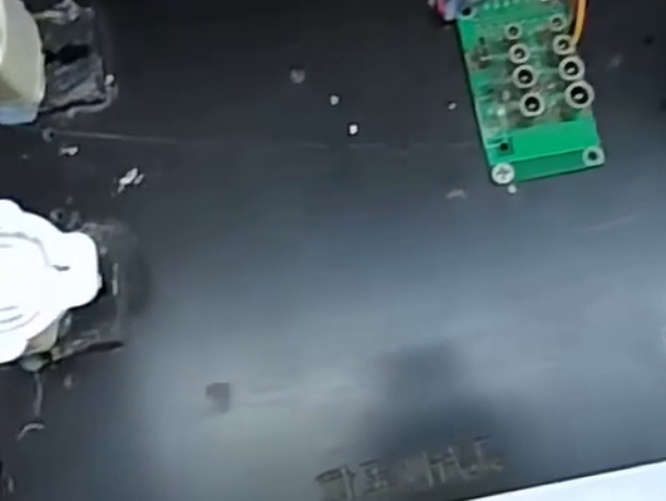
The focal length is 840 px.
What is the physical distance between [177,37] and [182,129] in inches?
2.14

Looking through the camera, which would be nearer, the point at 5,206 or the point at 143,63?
the point at 5,206

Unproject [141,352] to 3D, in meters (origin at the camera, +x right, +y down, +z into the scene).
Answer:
(-0.064, 0.034, 0.290)

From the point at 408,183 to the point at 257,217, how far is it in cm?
5.4

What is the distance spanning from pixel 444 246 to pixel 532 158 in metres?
0.04

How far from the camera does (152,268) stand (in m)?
0.29

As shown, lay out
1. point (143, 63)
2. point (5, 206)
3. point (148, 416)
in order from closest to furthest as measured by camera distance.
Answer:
point (5, 206)
point (148, 416)
point (143, 63)

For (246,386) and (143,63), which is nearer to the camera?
(246,386)

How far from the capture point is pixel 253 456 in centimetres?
28.5

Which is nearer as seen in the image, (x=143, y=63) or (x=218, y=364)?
(x=218, y=364)

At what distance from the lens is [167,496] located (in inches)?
11.17

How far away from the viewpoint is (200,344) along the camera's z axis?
291 mm

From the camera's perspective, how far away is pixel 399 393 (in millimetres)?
284

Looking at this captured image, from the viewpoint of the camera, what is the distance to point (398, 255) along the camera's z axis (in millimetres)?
289

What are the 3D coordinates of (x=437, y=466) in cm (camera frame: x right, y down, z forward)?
(3.4, 7.0, 27.6)

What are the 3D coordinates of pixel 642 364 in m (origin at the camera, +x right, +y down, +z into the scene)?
(0.104, 0.038, 0.276)

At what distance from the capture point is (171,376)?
0.29 meters

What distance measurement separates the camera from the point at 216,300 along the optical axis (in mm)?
292

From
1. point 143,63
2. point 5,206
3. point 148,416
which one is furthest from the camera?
point 143,63

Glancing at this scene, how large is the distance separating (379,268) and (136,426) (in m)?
0.10

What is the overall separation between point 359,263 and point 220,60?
0.10 metres

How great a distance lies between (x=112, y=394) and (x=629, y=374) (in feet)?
0.56

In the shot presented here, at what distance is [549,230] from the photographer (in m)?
0.29
